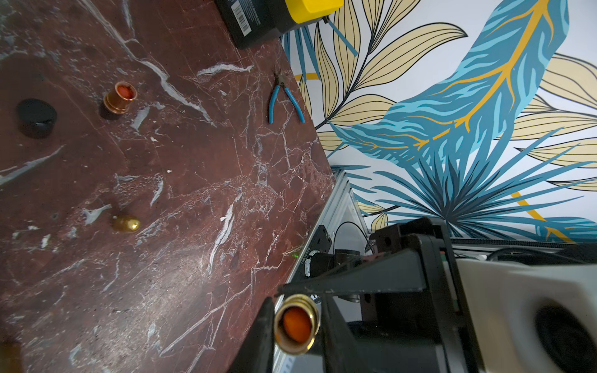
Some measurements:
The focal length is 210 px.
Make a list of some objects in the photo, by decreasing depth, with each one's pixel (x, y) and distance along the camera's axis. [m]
blue handled pliers: [281, 79], 0.463 m
black yellow bottle: [123, 223], 0.215 m

